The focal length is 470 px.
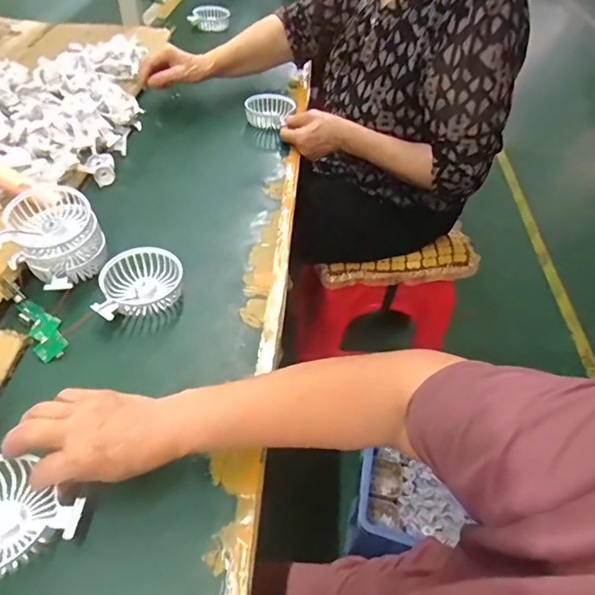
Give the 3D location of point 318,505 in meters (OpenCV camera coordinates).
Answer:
(0.055, 0.539, 1.212)

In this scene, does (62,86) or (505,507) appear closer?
(505,507)

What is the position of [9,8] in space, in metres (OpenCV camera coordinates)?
(-0.868, -0.871, 1.409)

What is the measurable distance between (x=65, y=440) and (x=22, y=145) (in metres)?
0.506

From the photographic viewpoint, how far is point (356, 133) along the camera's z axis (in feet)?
2.524

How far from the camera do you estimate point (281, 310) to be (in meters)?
0.530

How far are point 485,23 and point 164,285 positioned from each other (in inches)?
21.49

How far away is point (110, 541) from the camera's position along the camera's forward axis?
0.421m

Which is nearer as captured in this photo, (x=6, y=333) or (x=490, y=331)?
(x=6, y=333)

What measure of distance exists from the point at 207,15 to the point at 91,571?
1250mm

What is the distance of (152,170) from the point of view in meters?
0.798

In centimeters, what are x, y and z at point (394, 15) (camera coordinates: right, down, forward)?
(15.1, -43.6, 71.5)

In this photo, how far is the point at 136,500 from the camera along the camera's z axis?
44.2cm

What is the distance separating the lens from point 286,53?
36.64 inches

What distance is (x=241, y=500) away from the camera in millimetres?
398

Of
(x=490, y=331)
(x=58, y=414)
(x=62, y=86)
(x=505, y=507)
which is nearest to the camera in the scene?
(x=505, y=507)

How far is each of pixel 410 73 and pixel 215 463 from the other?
0.621 meters

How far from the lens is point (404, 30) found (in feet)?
2.302

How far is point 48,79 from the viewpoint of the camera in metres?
0.814

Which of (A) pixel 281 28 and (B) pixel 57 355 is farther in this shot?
(A) pixel 281 28

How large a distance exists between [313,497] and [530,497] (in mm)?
1062

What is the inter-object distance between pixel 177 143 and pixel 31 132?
0.234 meters

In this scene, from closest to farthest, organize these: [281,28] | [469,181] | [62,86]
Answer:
[469,181], [62,86], [281,28]
